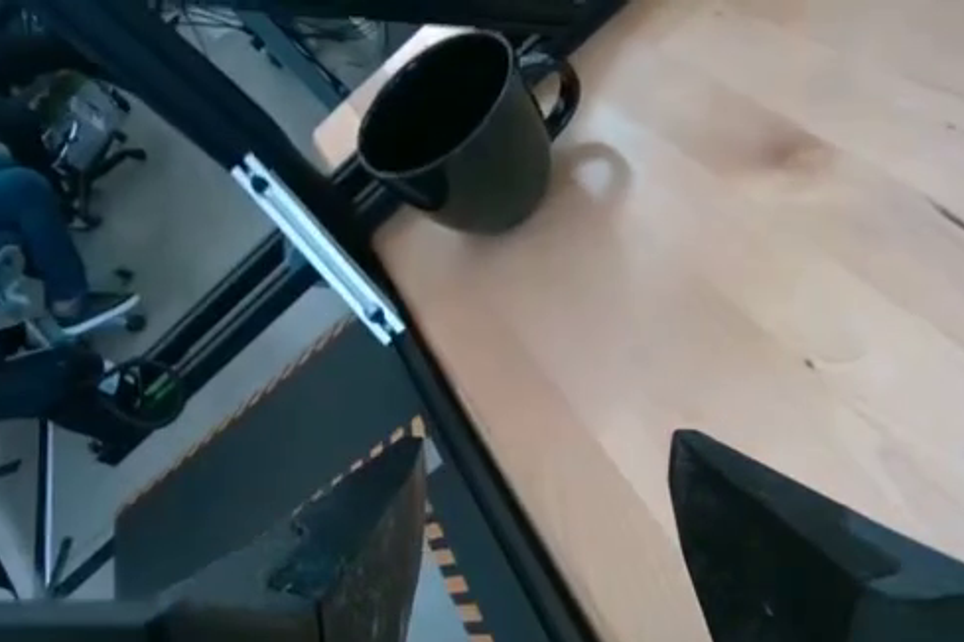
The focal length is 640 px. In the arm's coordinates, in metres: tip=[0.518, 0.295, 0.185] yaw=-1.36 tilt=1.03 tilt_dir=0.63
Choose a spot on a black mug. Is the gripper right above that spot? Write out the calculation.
Black mug: pixel (476, 99)
Going straight down, the gripper lands at: (793, 613)
Gap right in the picture ≈ -0.111 m
Gap up in the picture ≈ 0.309 m
Picture right, in the arm's axes = (cos(yaw), sin(yaw)) = (cos(-1.36), sin(-1.36)) = (0.209, -0.978)
Picture up, in the arm's axes = (-sin(yaw), cos(yaw)) = (0.978, 0.209)
Move = gap right × picture right + gap up × picture up = -0.111 × (0.209, -0.978) + 0.309 × (0.978, 0.209) = (0.279, 0.173) m
Goal = tip + move = (0.518, 0.295) + (0.279, 0.173) = (0.797, 0.468) m
Distance to move = √(0.279² + 0.173²) = 0.328 m
Lined up (within 0.02 m)? 0.328 ≥ 0.02, so no
